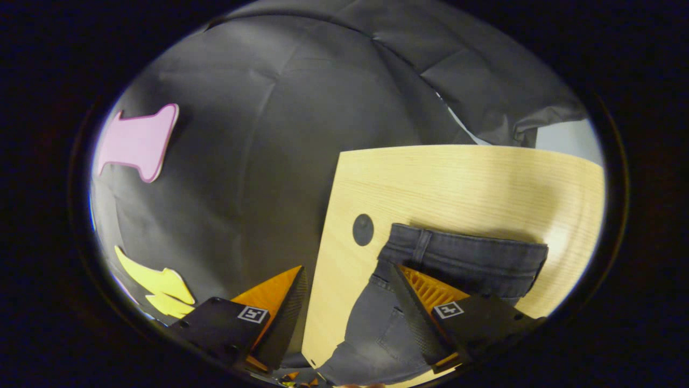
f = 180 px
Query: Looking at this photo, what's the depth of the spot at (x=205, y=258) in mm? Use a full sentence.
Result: In this image, the depth of the spot at (x=205, y=258) is roughly 272 mm.
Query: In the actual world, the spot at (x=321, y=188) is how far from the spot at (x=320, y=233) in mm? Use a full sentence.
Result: The distance of the spot at (x=321, y=188) from the spot at (x=320, y=233) is about 130 mm.
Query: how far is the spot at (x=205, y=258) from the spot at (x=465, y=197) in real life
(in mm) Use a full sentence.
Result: The spot at (x=465, y=197) and the spot at (x=205, y=258) sit about 476 mm from each other.
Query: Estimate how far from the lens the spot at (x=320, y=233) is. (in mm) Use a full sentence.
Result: The z-distance from the camera to the spot at (x=320, y=233) is 440 mm.
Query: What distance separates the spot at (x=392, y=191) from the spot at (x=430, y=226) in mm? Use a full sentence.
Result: The vector from the spot at (x=392, y=191) to the spot at (x=430, y=226) has a length of 85 mm.
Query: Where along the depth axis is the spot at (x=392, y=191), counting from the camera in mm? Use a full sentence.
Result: Along the camera's viewing axis, the spot at (x=392, y=191) is 241 mm out.
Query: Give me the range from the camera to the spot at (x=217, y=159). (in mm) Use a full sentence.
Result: The spot at (x=217, y=159) has a depth from the camera of 287 mm.
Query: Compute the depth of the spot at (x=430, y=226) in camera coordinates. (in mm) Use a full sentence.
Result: From the viewpoint of this photo, the spot at (x=430, y=226) is 177 mm away.
